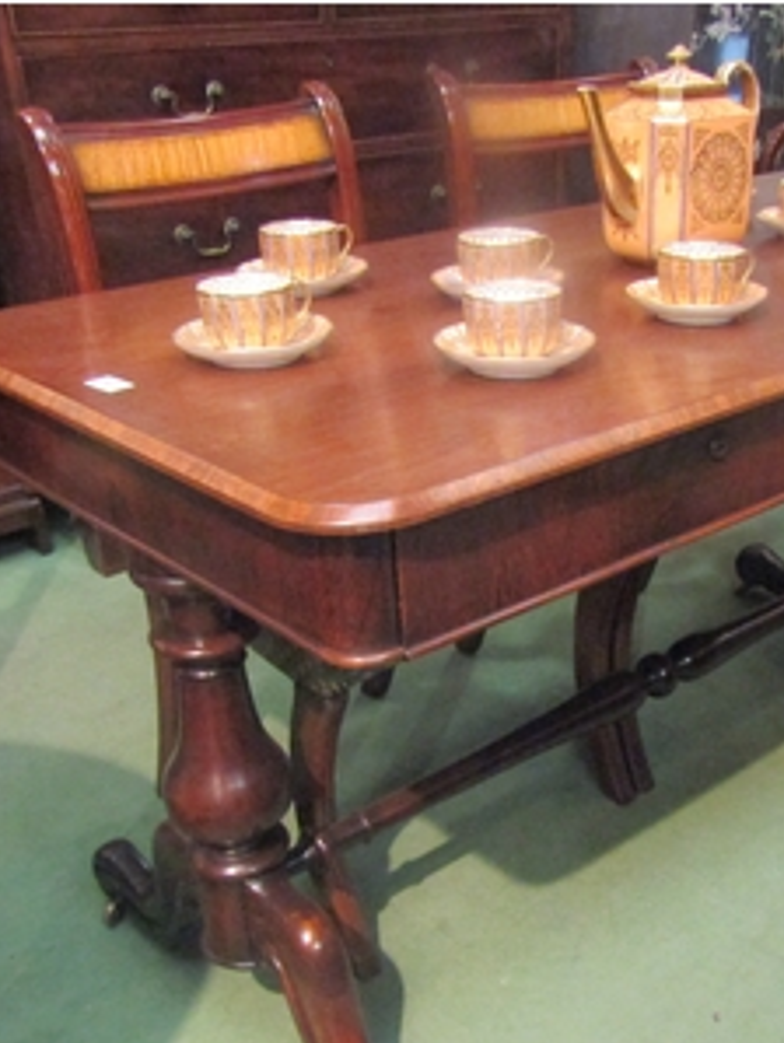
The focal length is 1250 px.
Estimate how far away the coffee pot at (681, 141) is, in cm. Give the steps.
Edges: (678, 44), (677, 242)
Real span ≈ 23.1 cm
Span in the image = √((678 - 677)² + (242 - 44)²) = 198 px
Distance from the camera = focal length × real span / span in the image = 1250 × 23.1 / 198 = 145.8 cm
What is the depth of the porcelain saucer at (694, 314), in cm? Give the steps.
Edges: (626, 294), (766, 301)
Real span ≈ 14.2 cm
Span in the image = √((766 - 626)² + (301 - 294)²) = 140 px
Distance from the camera = focal length × real span / span in the image = 1250 × 14.2 / 140 = 126.8 cm
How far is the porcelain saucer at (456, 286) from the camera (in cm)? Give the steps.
Edges: (431, 282), (563, 284)
Real span ≈ 15.1 cm
Span in the image = √((563 - 431)² + (284 - 282)²) = 132 px
Distance from the camera = focal length × real span / span in the image = 1250 × 15.1 / 132 = 143.0 cm
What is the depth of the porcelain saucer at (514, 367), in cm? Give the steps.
Edges: (433, 345), (595, 344)
Real span ≈ 14.7 cm
Span in the image = √((595 - 433)² + (345 - 344)²) = 162 px
Distance from the camera = focal length × real span / span in the image = 1250 × 14.7 / 162 = 113.4 cm
